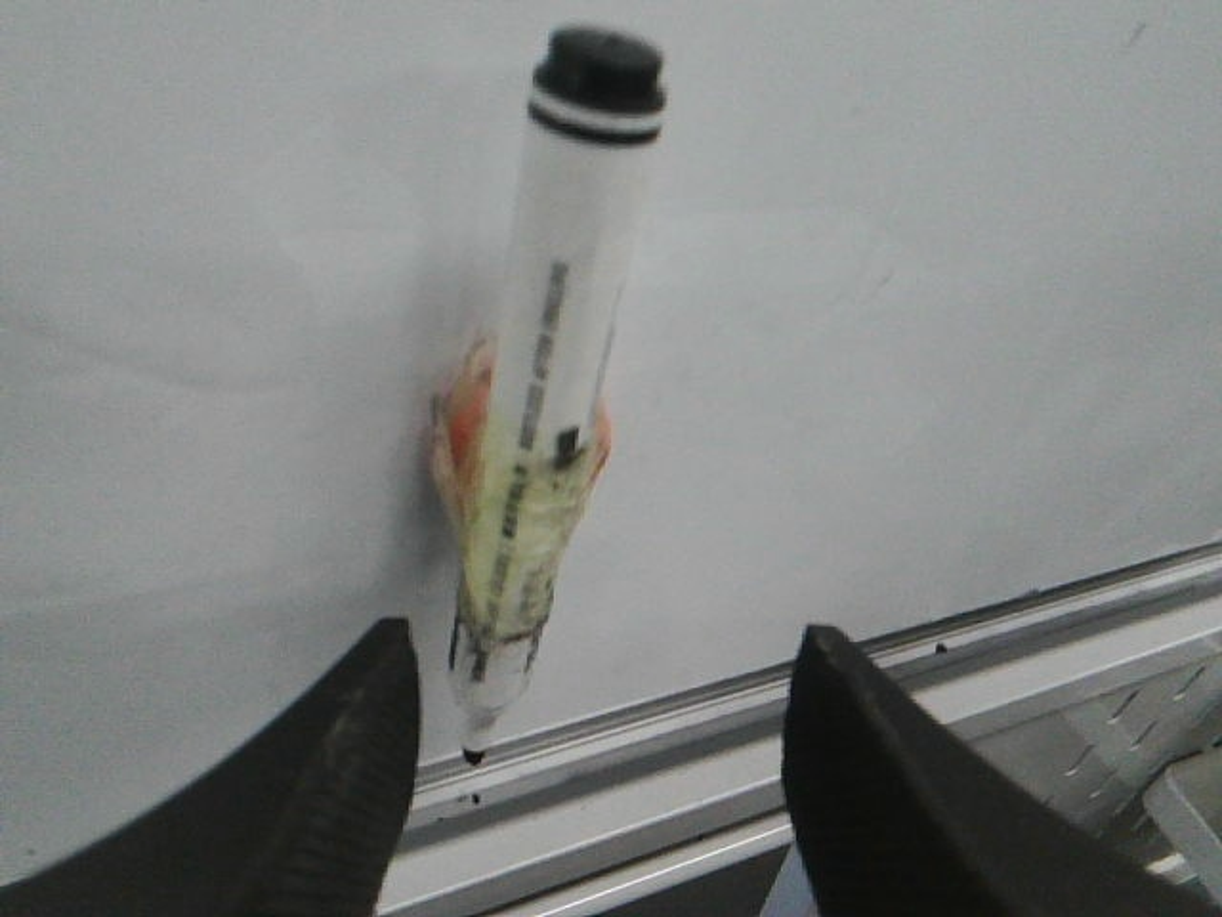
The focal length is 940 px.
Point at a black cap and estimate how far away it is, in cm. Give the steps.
Location: (596, 67)
Endpoints: (547, 59), (658, 81)
Apparent size = √((658 - 547)² + (81 - 59)²) = 113 px
Physical size ≈ 1.3 cm
Distance from the camera = focal length × physical size / apparent size = 940 × 1.3 / 113 = 10.8 cm
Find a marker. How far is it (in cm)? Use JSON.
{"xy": [524, 486], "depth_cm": 13.8}
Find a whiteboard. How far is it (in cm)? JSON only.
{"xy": [913, 383], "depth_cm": 19.7}
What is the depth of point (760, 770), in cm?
28.5
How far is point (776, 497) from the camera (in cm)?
20.3
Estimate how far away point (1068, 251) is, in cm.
18.9
